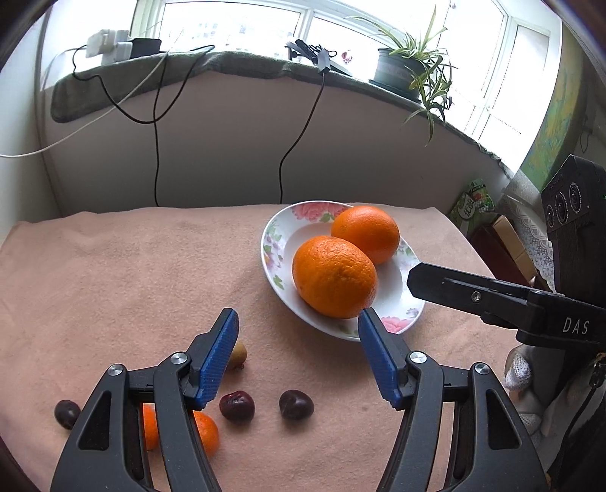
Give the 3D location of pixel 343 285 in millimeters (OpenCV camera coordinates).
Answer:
(30, 23, 154)

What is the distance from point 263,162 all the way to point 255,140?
0.05 meters

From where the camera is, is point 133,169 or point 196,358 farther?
point 133,169

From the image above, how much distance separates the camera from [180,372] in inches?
2.61

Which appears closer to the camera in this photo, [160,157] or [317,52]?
[160,157]

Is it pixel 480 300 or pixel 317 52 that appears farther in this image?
pixel 317 52

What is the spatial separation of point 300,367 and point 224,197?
0.35m

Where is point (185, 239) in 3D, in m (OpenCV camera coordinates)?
(-0.122, -0.013, 0.231)

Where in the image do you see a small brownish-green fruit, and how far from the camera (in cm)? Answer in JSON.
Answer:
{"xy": [239, 354], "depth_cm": 14.8}

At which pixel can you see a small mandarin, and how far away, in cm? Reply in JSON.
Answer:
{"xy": [206, 432], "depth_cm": 10.0}

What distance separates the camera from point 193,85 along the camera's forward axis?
0.851 feet

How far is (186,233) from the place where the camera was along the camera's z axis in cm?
23.7

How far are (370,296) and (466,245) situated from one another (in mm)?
346

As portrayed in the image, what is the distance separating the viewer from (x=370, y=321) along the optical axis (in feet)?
0.33

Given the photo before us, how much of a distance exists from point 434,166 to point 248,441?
71.4 centimetres

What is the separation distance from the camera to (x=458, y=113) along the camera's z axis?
1.27m

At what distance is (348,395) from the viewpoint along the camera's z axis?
0.16m

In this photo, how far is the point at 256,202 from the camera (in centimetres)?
45.3

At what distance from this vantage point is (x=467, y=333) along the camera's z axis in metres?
0.22
